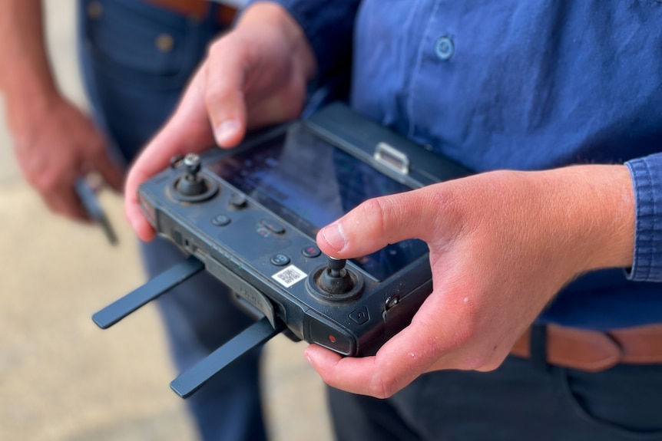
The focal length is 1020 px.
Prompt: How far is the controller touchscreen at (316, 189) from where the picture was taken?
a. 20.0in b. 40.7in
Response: a.

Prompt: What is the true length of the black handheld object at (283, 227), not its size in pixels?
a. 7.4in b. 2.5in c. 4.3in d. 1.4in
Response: a.

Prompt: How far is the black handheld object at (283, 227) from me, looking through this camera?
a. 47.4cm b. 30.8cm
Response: a.

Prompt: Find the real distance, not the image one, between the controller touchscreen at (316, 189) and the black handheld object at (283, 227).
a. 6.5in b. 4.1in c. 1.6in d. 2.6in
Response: c.

